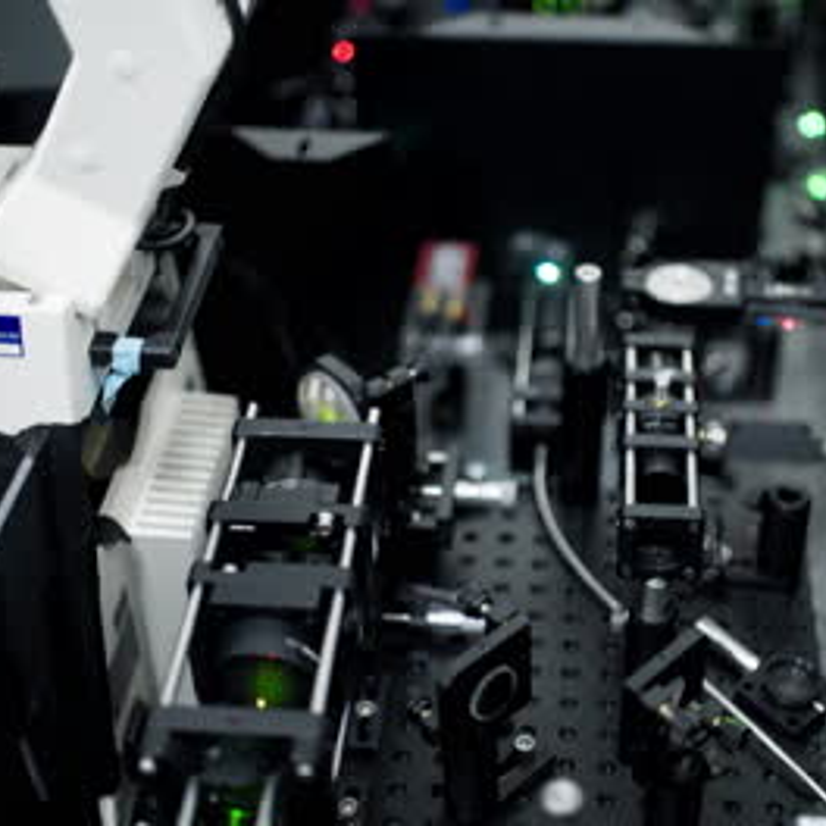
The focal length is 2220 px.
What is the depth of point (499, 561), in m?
1.14
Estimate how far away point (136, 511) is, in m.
1.03
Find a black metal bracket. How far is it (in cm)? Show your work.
Location: (183, 311)
Edge pixels: (107, 364), (220, 226)
Size in the image = √((220 - 107)² + (364 - 226)²) = 178 px
Real size ≈ 8.1 cm
Depth = focal length × real size / size in the image = 2220 × 8.1 / 178 = 101.0 cm
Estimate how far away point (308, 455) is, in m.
1.04
